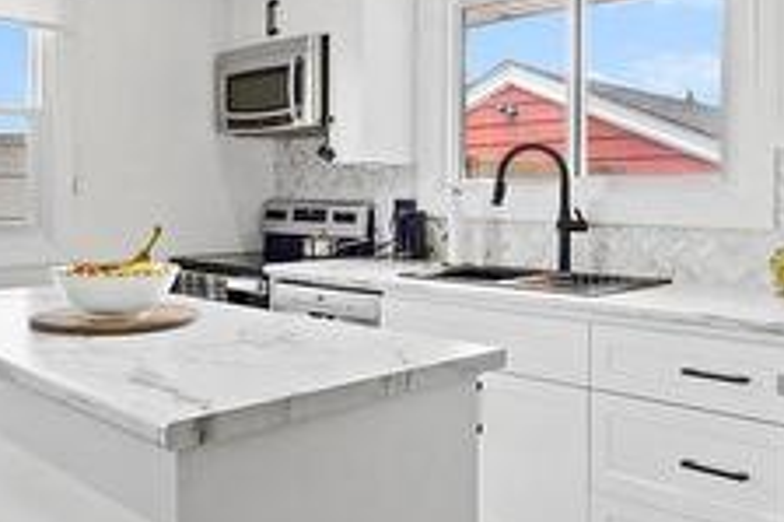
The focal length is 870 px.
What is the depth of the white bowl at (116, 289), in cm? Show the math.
Edges: (58, 289), (174, 282)
True size: about 23.5 cm
Apparent size = sqrt((174 - 58)^2 + (289 - 282)^2) = 116 px
Depth = focal length * true size / apparent size = 870 * 23.5 / 116 = 176.2 cm
